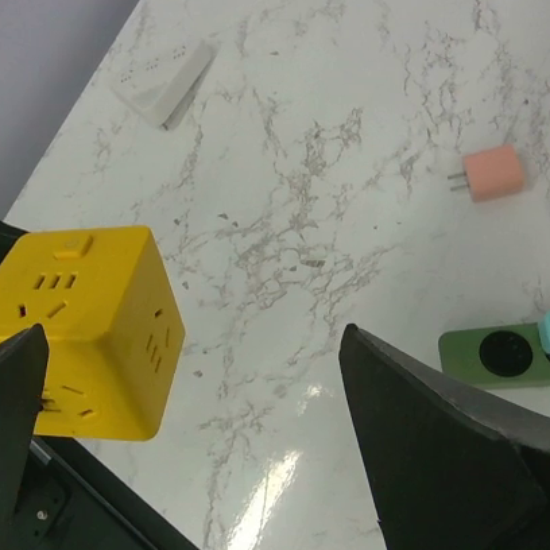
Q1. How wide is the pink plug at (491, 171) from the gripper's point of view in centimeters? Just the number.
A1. 6.3

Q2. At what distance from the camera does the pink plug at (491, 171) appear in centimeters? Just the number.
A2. 46.9

